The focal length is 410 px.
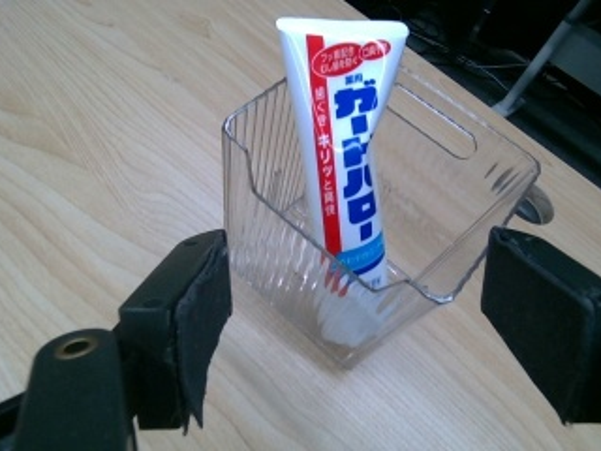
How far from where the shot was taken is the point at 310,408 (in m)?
0.21

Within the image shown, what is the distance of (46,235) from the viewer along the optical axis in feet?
0.75

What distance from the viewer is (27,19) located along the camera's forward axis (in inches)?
12.73

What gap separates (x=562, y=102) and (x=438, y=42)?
597mm

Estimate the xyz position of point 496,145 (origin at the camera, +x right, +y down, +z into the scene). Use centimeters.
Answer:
(9.0, -3.7, 18.1)

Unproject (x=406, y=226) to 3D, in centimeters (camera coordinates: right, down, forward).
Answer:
(7.5, 0.1, 28.2)

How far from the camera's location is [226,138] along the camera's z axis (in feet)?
0.53

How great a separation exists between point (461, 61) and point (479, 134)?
5.650ft

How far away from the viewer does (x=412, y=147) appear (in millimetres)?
220

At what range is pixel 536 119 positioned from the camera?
1.57 meters

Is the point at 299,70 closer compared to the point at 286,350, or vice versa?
the point at 299,70

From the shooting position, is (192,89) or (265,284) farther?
(192,89)

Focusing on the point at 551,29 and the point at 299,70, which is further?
the point at 551,29

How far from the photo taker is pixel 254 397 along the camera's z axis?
0.20 metres

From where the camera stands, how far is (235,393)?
0.666 feet

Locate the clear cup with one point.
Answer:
[451, 202]

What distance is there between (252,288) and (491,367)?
0.15 metres

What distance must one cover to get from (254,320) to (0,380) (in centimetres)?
11.5

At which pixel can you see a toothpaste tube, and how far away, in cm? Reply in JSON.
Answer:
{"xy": [340, 141], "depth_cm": 17.8}
